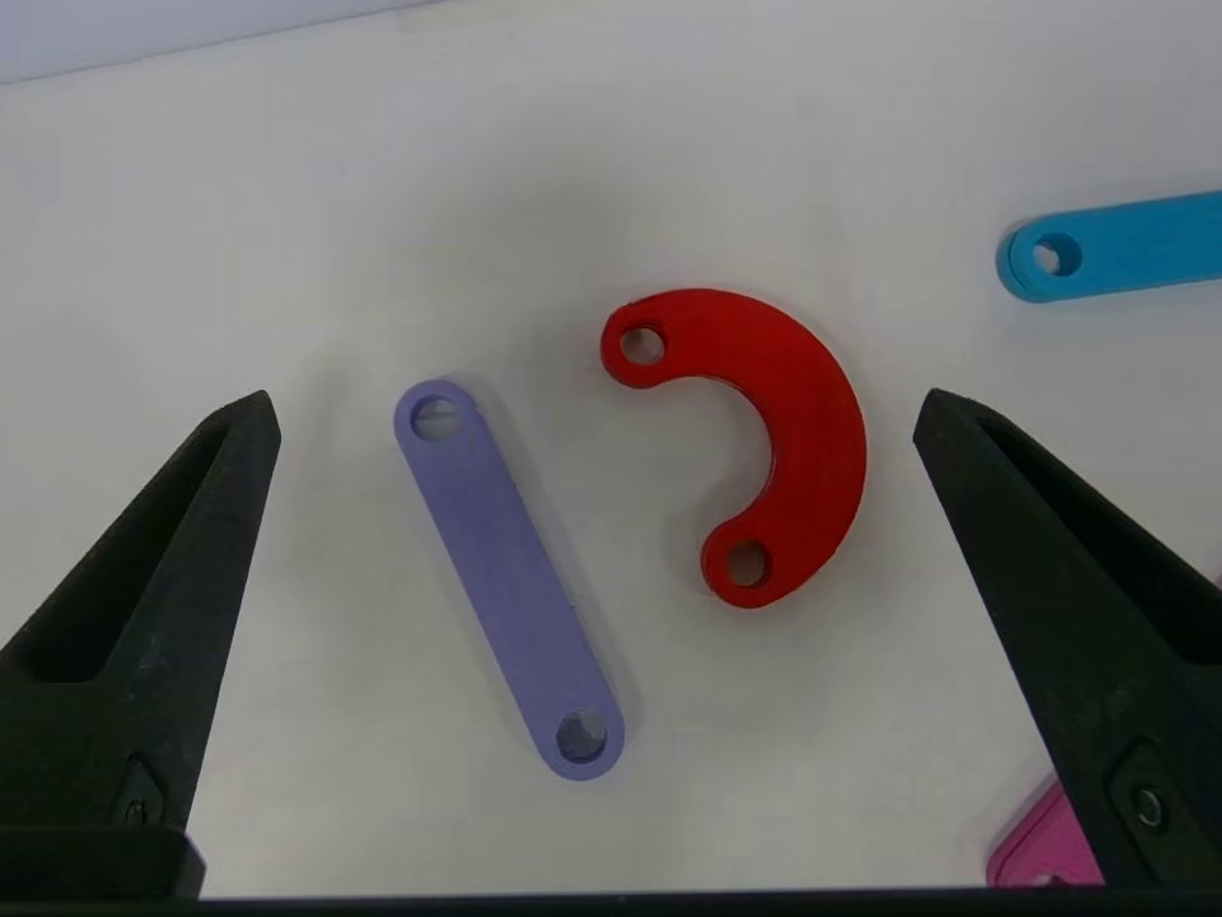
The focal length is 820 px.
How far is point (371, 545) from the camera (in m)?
0.177
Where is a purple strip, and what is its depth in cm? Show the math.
Position in the image: (456, 462)
Edges: (421, 382), (599, 774)
Size in the image = √((599 − 421)² + (774 − 382)²) = 431 px
True size ≈ 8.8 cm
Distance from the camera = focal length × true size ÷ size in the image = 820 × 8.8 ÷ 431 = 16.7 cm
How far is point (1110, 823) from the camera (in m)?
0.081
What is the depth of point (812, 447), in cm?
17.0
